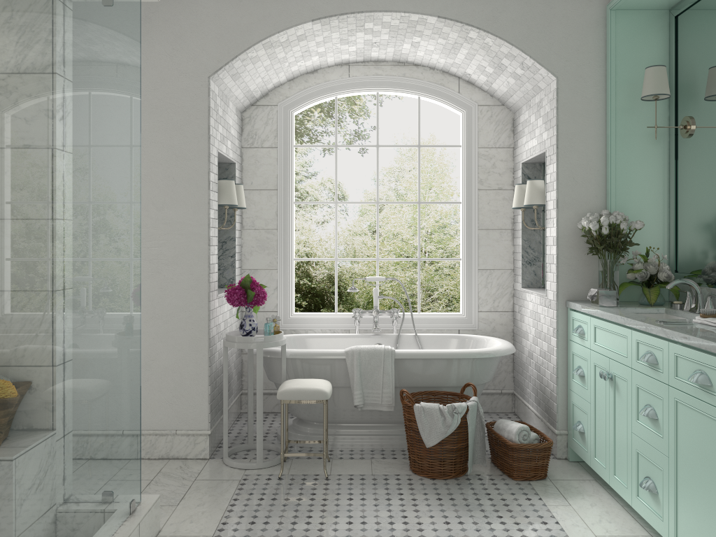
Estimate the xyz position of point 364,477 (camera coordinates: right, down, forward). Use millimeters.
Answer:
(44, 1560, 4104)

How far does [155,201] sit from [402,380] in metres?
2.23

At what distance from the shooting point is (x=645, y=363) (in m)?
3.25

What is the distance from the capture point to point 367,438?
471 centimetres

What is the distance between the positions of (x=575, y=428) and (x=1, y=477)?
345cm

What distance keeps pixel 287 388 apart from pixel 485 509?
4.73 feet

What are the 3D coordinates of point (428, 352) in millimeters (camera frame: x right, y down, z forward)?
(524, 810, 4575)

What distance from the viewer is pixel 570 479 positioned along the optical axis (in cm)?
408

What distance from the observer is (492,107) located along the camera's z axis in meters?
5.67

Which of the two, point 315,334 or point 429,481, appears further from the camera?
point 315,334

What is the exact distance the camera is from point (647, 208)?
440 cm

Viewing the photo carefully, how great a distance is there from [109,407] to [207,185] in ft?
6.54

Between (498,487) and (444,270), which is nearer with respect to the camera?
(498,487)

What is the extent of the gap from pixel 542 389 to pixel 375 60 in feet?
10.4

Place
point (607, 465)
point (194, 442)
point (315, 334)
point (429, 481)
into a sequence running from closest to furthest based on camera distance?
point (607, 465)
point (429, 481)
point (194, 442)
point (315, 334)

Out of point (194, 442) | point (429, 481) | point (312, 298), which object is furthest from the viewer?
point (312, 298)

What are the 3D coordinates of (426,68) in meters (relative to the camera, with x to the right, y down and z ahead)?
(0.62, -1.59, 5.67)

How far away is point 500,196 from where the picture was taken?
18.6 feet

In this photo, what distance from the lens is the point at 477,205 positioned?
5.66 metres

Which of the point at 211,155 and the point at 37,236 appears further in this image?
the point at 211,155

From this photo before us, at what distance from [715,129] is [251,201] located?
3692 millimetres

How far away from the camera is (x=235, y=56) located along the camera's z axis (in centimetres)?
446

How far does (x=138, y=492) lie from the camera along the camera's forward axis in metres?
3.21
